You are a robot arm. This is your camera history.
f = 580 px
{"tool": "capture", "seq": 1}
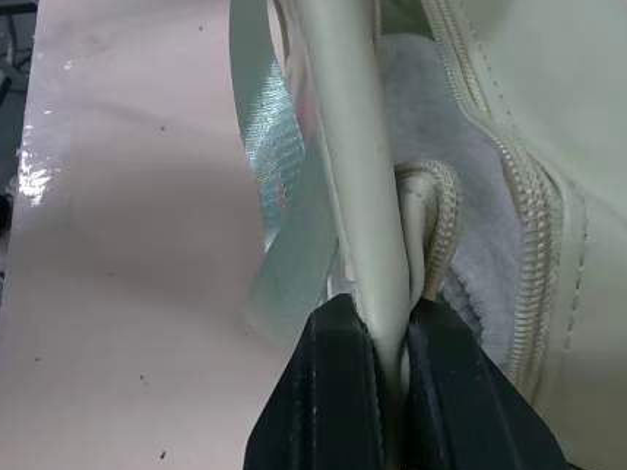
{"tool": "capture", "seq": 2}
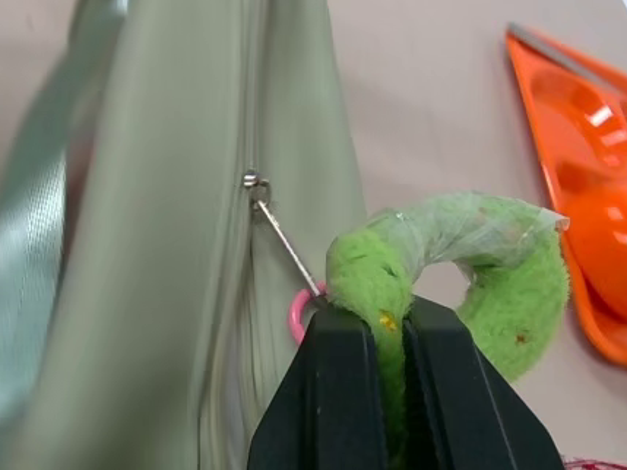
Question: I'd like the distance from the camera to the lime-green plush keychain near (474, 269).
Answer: About 114 millimeters.

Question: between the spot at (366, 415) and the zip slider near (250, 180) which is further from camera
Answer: The more distant is the zip slider near (250, 180).

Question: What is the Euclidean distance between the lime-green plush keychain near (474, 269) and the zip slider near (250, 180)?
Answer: That's roughly 68 millimeters.

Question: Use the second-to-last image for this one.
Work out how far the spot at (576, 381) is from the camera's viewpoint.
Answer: The depth is 90 millimeters.

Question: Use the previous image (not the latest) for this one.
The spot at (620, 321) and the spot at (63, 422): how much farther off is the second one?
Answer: Close to 135 millimeters.

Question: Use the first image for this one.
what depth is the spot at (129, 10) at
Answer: Its depth is about 385 millimeters.

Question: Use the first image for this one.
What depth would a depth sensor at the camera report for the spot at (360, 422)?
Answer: Estimated at 63 millimeters.

